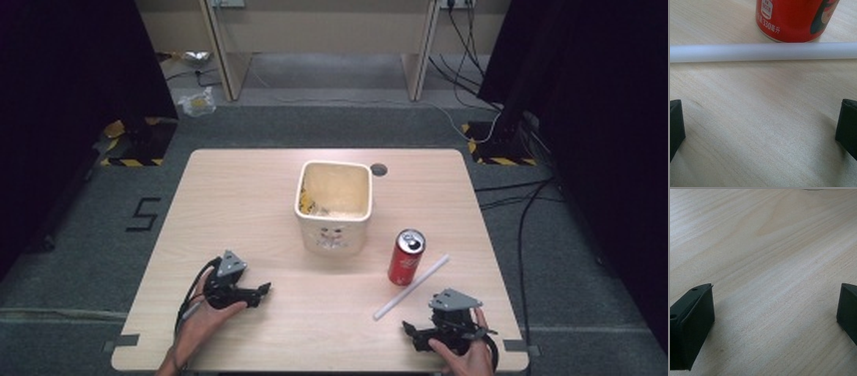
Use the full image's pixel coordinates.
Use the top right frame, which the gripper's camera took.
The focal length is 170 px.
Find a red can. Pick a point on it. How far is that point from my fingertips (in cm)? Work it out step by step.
Where the fingertips would meet: at (757, 103), depth ~ 11.2 cm
Red can: at (795, 19), depth ~ 11.3 cm
Ahead = object depth - fingertip depth = 11.3 - 11.2 = 0.1 cm
Right of the fingertips ~ 2.6 cm
Down from the fingertips ~ -5.6 cm
Straight-line distance = sqrt(ahead**2 + right**2 + down**2) = sqrt(0.1**2 + 2.6**2 + (-5.6)**2) = 6.2 cm
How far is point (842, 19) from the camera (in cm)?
14.6
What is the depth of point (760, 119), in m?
0.105
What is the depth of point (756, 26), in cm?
14.3
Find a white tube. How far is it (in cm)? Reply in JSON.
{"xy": [774, 51], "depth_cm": 12.2}
